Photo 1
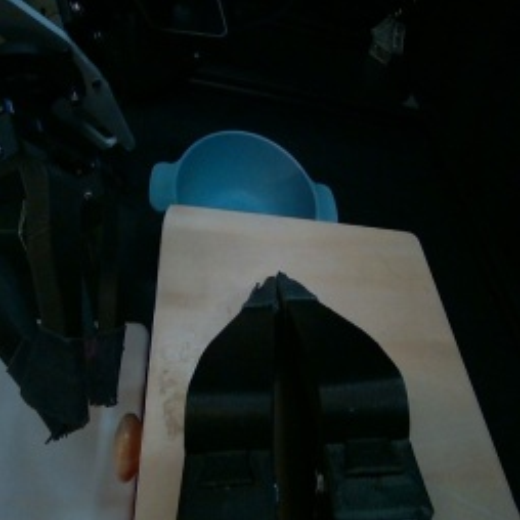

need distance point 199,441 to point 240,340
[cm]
It comes to 2.5 centimetres.
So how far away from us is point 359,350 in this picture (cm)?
About 8.3 centimetres from the camera.
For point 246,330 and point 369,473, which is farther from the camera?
Probably point 246,330.
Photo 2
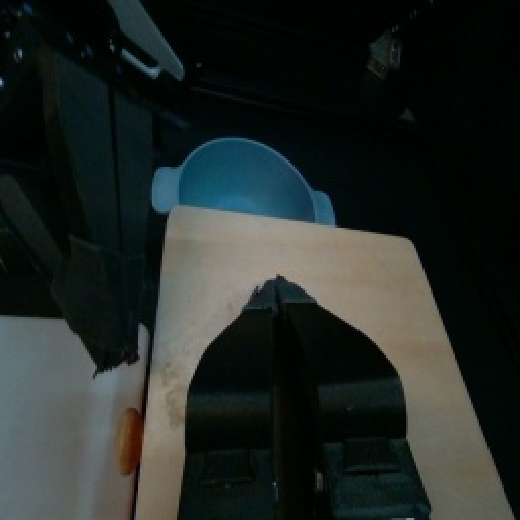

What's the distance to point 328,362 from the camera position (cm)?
Depth: 8.0 centimetres.
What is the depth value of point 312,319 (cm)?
Point 312,319 sits about 9.9 centimetres away.
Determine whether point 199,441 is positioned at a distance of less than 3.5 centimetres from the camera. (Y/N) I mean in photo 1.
N.
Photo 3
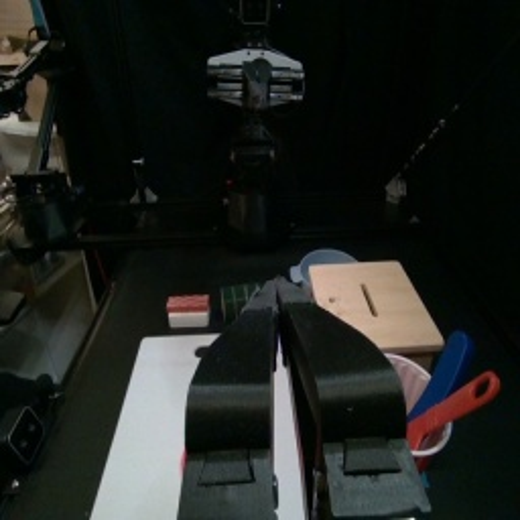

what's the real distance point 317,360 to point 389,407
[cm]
1.8 centimetres
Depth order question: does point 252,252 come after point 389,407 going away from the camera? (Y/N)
Y.
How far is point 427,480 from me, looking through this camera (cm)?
Approximately 37.1 centimetres.
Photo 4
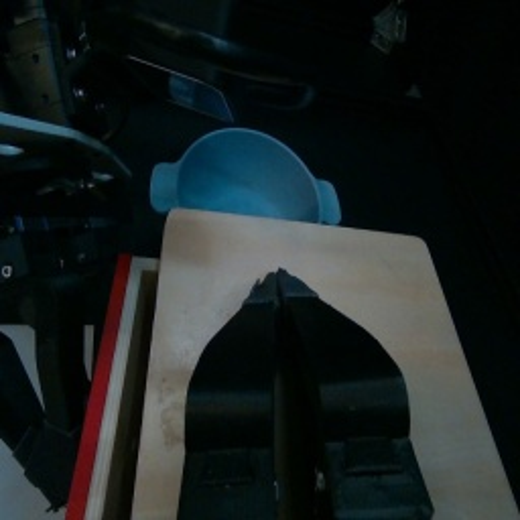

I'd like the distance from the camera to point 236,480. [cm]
It's roughly 6.8 centimetres from the lens.
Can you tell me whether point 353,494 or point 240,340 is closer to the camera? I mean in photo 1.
Point 353,494 is closest.
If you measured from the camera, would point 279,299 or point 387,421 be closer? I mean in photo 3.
The nearer one is point 387,421.
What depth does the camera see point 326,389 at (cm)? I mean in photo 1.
Roughly 7.4 centimetres from the viewpoint.
